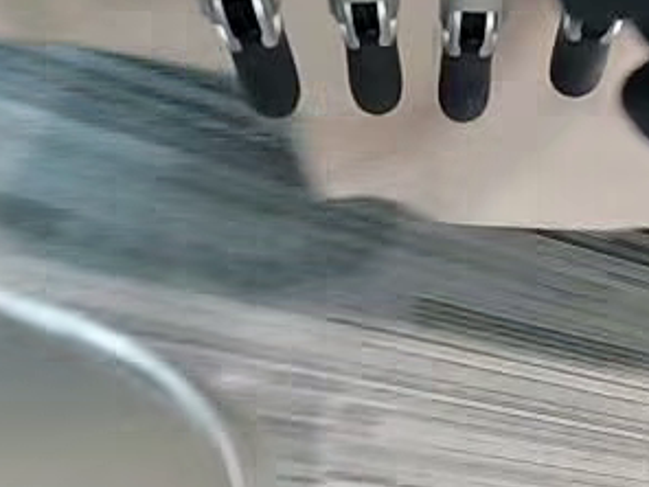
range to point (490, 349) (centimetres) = 60
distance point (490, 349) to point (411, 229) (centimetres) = 13
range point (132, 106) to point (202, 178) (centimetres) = 8
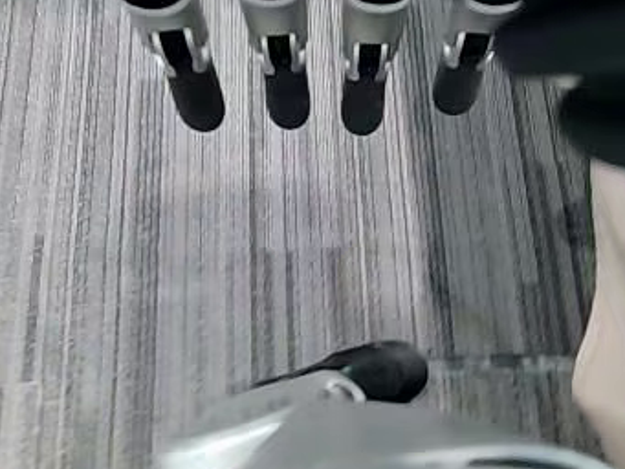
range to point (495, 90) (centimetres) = 64
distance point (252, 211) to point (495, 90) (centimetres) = 32
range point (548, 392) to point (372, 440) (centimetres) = 42
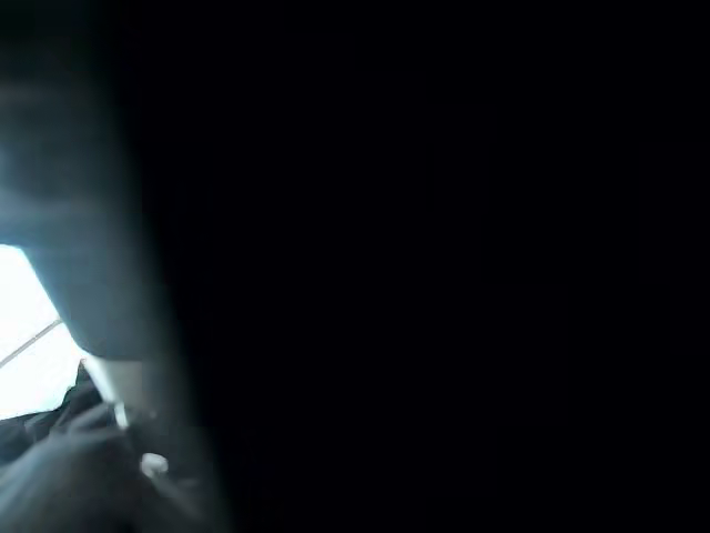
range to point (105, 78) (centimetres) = 6
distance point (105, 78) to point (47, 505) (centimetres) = 8
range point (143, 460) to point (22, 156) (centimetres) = 7
